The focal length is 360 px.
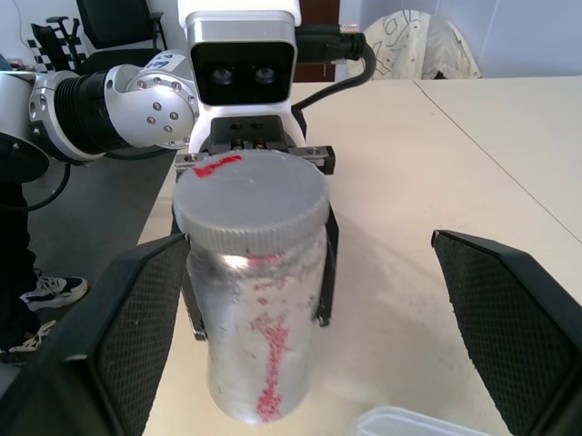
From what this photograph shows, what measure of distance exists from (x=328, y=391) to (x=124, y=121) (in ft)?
0.747

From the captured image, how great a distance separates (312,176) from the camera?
0.121m

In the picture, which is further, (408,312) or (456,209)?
(456,209)

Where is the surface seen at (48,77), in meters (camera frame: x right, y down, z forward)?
(-0.170, -0.098, 0.255)

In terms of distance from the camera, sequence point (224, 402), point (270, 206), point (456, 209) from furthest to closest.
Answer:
point (456, 209)
point (224, 402)
point (270, 206)

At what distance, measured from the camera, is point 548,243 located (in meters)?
0.327

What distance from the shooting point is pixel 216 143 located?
0.166 metres

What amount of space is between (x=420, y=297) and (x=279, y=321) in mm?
200

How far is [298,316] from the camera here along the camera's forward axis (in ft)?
0.394

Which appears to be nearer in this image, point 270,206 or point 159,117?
point 270,206

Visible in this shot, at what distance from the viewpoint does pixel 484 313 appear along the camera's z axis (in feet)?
0.253

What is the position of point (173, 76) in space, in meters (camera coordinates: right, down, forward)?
(-0.074, -0.091, 0.235)

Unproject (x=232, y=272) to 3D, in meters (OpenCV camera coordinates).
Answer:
(-0.015, 0.017, 0.104)

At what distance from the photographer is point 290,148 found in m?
0.178

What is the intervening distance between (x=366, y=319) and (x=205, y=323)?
0.560 feet

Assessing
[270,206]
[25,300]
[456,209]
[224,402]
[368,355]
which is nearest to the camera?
[270,206]

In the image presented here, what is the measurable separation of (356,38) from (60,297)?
4.254 feet

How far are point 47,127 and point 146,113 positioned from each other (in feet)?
0.254

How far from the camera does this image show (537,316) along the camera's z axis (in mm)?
62

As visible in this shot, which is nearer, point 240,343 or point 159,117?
point 240,343

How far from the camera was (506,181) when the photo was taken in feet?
1.348

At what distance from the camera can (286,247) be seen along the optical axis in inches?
4.01

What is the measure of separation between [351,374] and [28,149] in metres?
0.285
